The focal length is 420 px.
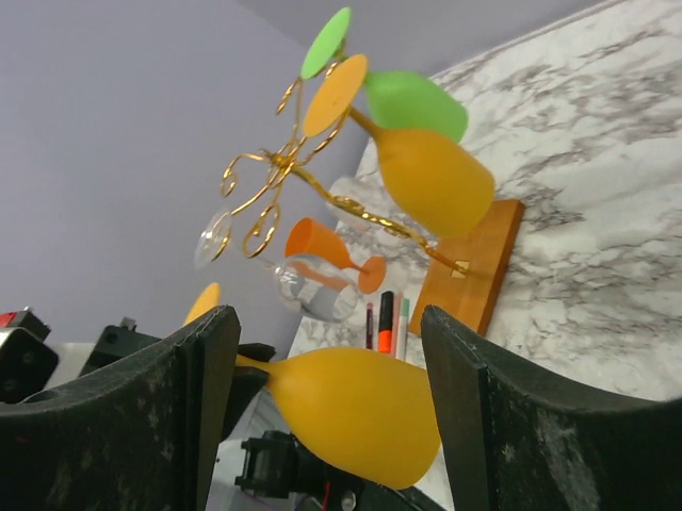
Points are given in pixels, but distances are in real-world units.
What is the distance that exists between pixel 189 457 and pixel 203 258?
1.137 feet

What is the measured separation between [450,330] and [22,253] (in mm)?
790

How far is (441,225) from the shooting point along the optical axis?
385 mm

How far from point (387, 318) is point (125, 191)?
0.522 meters

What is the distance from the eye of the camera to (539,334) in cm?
48.2

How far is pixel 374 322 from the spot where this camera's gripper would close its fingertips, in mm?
579

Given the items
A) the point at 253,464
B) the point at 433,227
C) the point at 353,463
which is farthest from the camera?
the point at 253,464

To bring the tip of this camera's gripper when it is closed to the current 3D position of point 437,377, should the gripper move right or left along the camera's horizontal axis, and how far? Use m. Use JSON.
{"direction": "right", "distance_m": 0.033}

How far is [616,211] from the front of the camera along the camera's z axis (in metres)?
0.465

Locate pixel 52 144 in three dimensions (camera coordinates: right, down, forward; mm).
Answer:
(-487, -191, 689)

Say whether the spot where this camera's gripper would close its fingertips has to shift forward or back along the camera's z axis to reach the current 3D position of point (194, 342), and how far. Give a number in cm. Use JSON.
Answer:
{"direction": "back", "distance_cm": 4.3}

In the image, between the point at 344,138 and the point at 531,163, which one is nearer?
the point at 531,163

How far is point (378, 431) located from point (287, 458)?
406 mm

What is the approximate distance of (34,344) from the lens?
261mm

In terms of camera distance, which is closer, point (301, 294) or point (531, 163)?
point (301, 294)

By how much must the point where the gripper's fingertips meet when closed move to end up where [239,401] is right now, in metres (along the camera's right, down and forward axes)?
(-0.059, 0.069, 0.107)

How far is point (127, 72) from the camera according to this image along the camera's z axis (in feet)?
2.448

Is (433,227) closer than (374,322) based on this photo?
Yes

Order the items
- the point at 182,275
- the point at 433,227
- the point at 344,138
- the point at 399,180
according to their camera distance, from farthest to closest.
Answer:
the point at 344,138 → the point at 182,275 → the point at 433,227 → the point at 399,180

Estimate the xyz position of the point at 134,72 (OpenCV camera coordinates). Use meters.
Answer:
(-0.382, -0.339, 0.753)

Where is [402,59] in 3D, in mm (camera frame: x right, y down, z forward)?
(121, -417, 868)

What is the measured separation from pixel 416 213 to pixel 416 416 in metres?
0.187

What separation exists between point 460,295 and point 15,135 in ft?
2.415

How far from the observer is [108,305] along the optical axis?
2.445 feet

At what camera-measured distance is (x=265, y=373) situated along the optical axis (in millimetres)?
243

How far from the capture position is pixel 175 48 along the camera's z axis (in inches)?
31.07

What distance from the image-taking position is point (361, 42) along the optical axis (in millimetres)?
858
